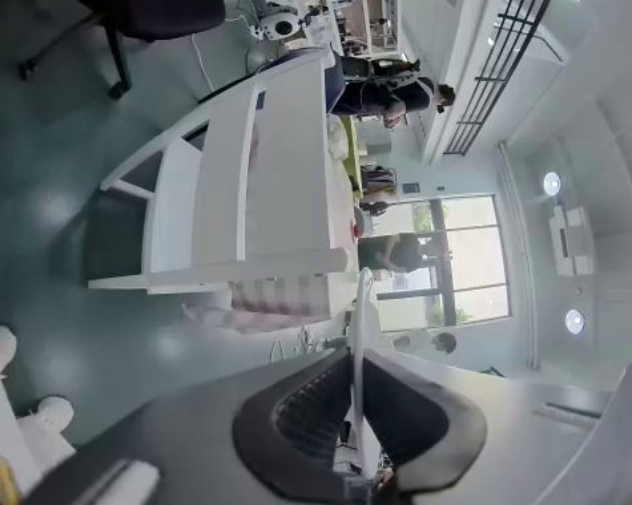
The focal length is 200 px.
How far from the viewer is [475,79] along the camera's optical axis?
208.2cm

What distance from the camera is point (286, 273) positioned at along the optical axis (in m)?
0.224

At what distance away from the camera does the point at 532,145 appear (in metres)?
3.057

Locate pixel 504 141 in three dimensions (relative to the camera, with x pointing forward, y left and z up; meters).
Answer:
(3.486, -4.856, 3.043)

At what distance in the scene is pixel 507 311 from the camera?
150.46 inches

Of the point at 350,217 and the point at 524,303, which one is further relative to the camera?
the point at 524,303

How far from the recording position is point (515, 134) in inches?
120.17

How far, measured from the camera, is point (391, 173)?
453.3cm

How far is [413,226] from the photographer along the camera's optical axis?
479.8cm

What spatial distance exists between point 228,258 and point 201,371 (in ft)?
2.931

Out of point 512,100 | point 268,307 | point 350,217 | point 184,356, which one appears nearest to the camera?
point 268,307

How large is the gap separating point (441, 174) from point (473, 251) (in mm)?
2257

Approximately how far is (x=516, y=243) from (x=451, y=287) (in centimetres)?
225.7

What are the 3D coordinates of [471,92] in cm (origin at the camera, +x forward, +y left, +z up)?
(234.0, -262.9, 294.0)

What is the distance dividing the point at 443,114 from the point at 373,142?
2035mm

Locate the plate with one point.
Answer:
(361, 314)

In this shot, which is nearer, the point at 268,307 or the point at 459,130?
the point at 268,307

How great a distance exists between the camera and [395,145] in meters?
4.863
